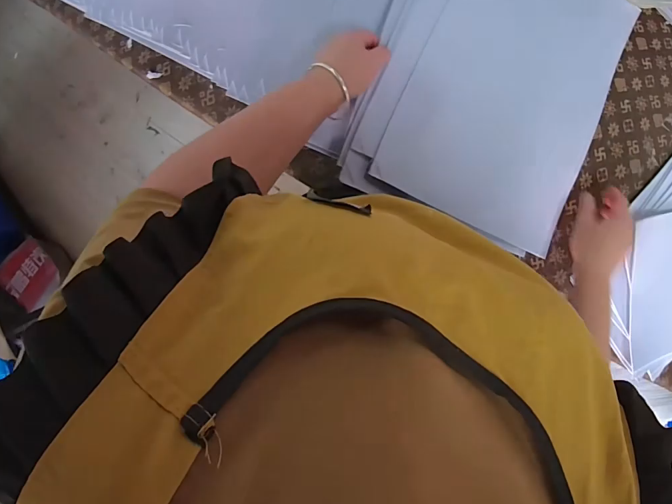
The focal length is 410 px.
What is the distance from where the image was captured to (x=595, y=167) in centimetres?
49.0

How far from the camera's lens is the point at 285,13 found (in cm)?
45.3

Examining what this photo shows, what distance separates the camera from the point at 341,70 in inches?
15.07

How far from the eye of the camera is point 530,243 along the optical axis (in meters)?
0.490

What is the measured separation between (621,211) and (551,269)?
0.134m

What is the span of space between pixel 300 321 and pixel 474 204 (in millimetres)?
365

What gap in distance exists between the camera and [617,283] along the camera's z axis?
0.516m

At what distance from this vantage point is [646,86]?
45.8cm

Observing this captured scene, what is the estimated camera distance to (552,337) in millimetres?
219

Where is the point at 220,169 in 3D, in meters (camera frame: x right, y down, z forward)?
(-0.072, -0.048, 0.240)

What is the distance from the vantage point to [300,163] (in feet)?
1.729

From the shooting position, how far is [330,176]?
519 millimetres

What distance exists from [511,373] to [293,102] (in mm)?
266

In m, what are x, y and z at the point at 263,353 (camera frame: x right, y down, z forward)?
(-0.033, 0.044, 0.174)

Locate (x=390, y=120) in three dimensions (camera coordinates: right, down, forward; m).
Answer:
(0.059, -0.150, 0.452)

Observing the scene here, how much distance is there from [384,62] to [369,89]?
36 mm
